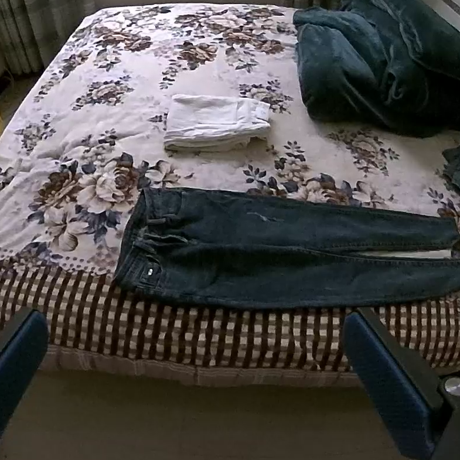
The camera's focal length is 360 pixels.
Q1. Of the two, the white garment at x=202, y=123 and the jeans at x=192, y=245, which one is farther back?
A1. the white garment

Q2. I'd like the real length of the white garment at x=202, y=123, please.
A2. around 29.9 centimeters

